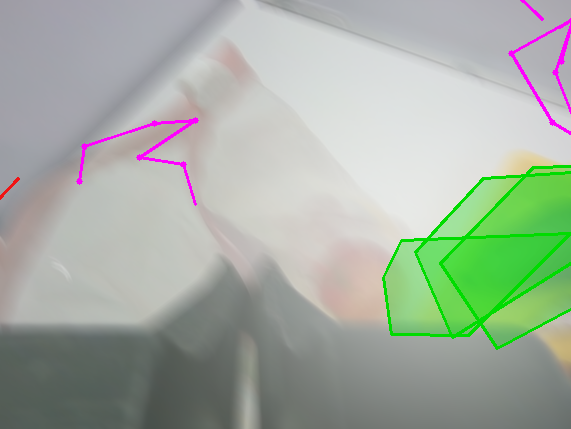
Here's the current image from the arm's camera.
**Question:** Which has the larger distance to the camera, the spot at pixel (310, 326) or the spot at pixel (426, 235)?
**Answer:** I'd go with the spot at pixel (426, 235).

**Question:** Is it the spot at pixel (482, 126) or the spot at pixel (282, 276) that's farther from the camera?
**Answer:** The spot at pixel (482, 126) is deeper.

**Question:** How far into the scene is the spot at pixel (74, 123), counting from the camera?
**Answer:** Looks like 58.4 cm.

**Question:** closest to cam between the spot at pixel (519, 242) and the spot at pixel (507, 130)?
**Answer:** The spot at pixel (519, 242) is closest.

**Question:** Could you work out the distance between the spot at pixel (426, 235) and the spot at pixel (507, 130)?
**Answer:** About 18.9 cm apart.

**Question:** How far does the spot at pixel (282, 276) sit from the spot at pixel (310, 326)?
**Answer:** About 3.5 cm, straight-line.

